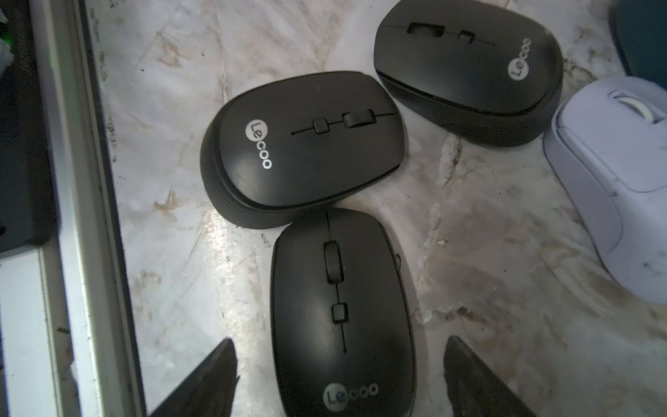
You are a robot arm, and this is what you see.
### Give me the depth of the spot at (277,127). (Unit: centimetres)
11.1 cm

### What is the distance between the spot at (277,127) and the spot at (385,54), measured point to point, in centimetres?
6.6 cm

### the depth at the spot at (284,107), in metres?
0.114 m

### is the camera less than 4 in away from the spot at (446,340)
no

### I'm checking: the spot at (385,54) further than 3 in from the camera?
yes

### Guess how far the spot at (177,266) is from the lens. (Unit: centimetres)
13.3 cm

